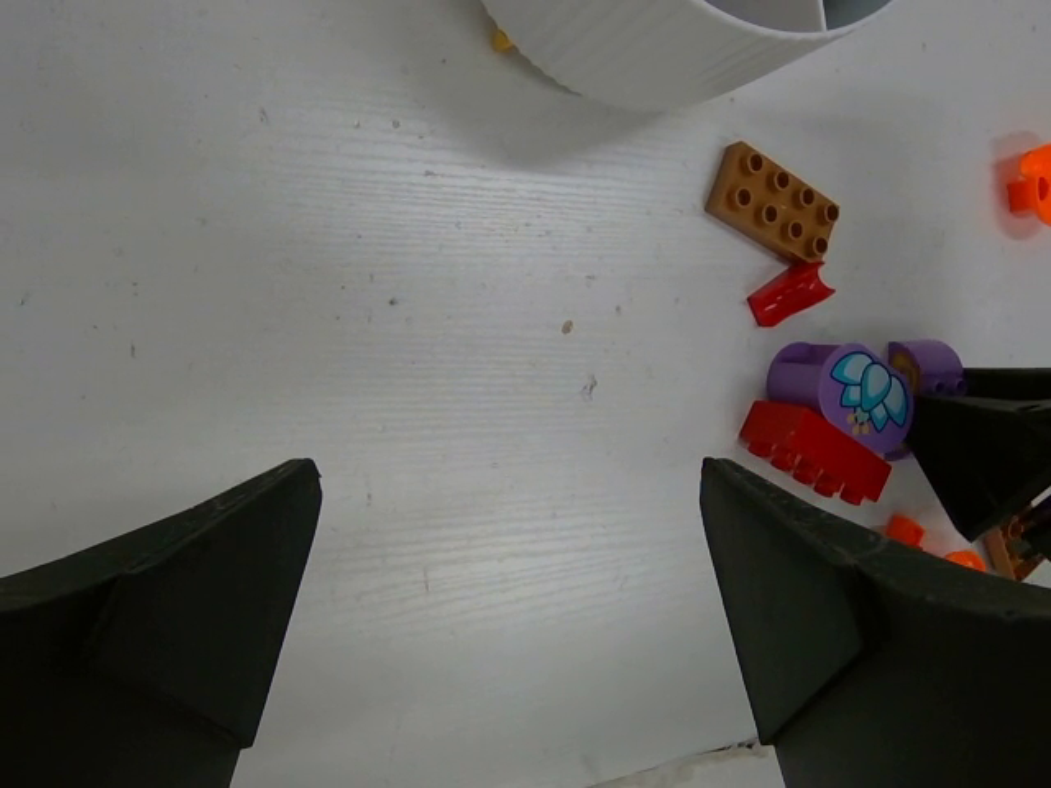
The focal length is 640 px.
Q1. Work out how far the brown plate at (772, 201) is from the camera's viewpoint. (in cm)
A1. 28.3 centimeters.

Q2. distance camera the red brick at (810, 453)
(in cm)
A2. 27.9 centimeters.

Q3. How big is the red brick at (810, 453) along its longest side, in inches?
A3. 2.8 inches.

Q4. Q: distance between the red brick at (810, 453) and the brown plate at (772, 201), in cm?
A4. 11.3 centimeters.

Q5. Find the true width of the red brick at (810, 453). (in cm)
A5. 2.8 centimeters.

